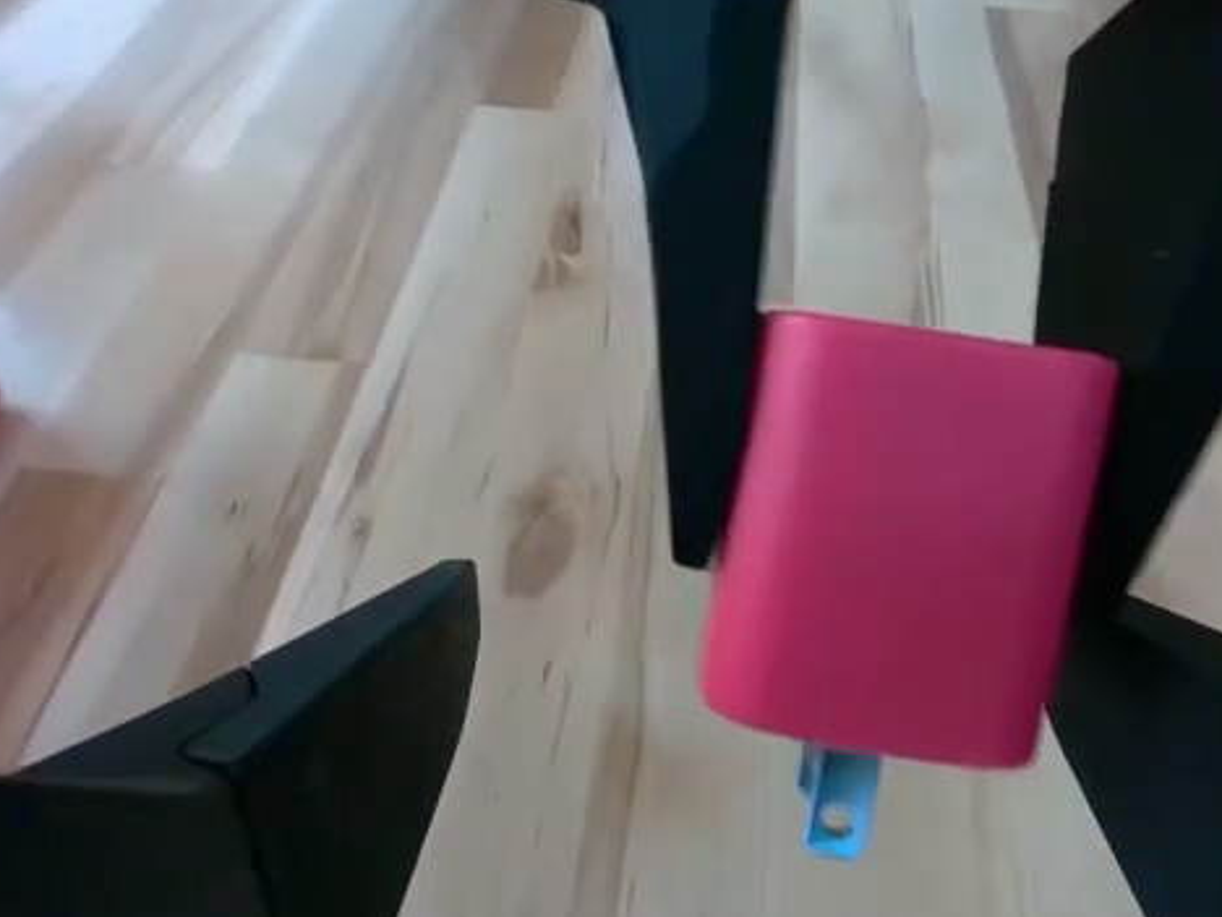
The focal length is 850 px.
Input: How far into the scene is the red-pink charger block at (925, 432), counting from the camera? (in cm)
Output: 7.1 centimetres.
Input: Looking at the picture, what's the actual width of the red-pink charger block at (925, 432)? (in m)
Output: 0.030 metres.
